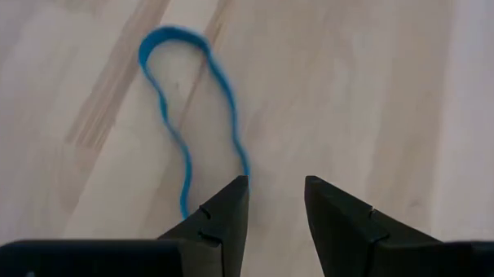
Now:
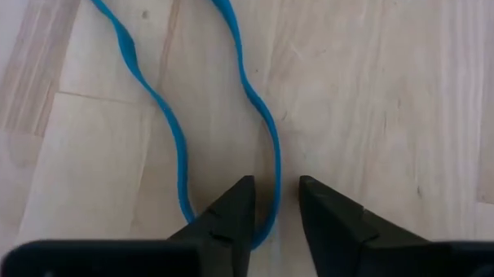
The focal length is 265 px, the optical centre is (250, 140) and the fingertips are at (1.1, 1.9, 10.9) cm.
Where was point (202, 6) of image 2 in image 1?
[213, 85]
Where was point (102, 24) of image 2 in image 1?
[149, 89]
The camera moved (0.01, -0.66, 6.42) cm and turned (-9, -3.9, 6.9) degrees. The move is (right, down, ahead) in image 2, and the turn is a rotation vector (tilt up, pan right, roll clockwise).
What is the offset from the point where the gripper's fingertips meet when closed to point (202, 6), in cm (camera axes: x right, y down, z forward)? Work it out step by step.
Match in image 1: (213, 85)
Lens distortion: small
Corrected for the turn = (213, 85) rotated by (9, 3.9, -6.9) degrees = (221, 45)
Shift in y = 45 - 6 = 39 px
Pixels from centre = 45 - 140 = -95 px
Depth = (focal length × move down - pixels from centre × move ahead) / shift = (265 × (-0.66) - (-95) × 6.42) / 39 = (-174.9 - (-609.9)) / 39 = 435 / 39 = 11.2 cm
Right of the camera = (x - centre x) × depth / focal length = (202 - 250) × 11.2 / 265 = -2.0 cm
Down from the camera = (y - centre y) × depth / focal length = (6 - 140) × 11.2 / 265 = -5.7 cm
From the fingertips = (right, down, depth) - fingertips = (-2.0, -5.7, 11.2) - (1.1, 1.9, 10.9) = (-3.1, -7.6, 0.3) cm
Between the fingers? no
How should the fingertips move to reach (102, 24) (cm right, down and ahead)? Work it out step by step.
Match in image 1: (149, 89)
Lens distortion: small
Corrected for the turn = (149, 89) rotated by (9, 3.9, -6.9) degrees = (158, 58)
Shift in x = 158 - 102 = 56 px
Pixels from centre = 158 - 250 = -92 px
Depth = (focal length × move right - pixels from centre × move ahead) / shift = (265 × 0.01 - (-92) × 6.42) / 56 = (2.65 - (-590.64)) / 56 = 593.29 / 56 = 10.6 cm
Right of the camera = (x - centre x) × depth / focal length = (102 - 250) × 10.6 / 265 = -5.9 cm
Down from the camera = (y - centre y) × depth / focal length = (24 - 140) × 10.6 / 265 = -4.6 cm
From the fingertips = (right, down, depth) - fingertips = (-5.9, -4.6, 10.6) - (1.1, 1.9, 10.9) = (-7.0, -6.5, -0.3) cm
Between the fingers? no
